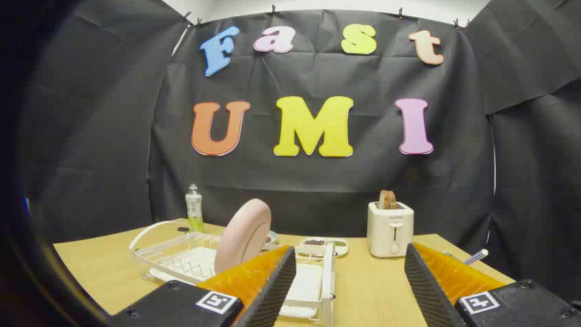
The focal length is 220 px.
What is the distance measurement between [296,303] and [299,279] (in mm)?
164

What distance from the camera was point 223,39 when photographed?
1.13 meters

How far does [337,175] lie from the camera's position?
93.6cm

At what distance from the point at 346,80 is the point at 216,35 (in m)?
0.91

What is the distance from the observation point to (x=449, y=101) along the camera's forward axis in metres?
0.86

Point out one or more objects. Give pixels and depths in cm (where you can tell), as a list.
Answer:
- small white tray (321, 245)
- white wire dish rack (180, 260)
- pale pink plate (242, 235)
- white toaster (390, 227): 54.8 cm
- small bottle (194, 209): 73.2 cm
- wooden table (361, 320): 25.1 cm

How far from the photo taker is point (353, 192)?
91.2cm

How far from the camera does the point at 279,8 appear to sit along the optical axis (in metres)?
1.17

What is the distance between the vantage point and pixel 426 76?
2.970 feet

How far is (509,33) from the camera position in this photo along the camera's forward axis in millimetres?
463

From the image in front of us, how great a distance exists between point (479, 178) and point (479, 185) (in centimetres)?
4.4

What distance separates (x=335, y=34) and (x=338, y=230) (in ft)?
3.81

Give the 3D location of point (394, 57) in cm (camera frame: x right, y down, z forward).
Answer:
(50.8, -65.1, 95.5)

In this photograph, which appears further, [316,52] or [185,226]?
[316,52]

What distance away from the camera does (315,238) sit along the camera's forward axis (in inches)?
30.23

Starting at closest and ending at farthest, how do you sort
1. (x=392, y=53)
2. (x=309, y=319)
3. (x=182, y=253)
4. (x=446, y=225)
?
(x=309, y=319) → (x=182, y=253) → (x=446, y=225) → (x=392, y=53)

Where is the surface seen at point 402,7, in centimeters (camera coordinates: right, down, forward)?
(64.4, -123.2, 100.2)

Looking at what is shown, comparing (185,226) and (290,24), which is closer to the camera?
(185,226)
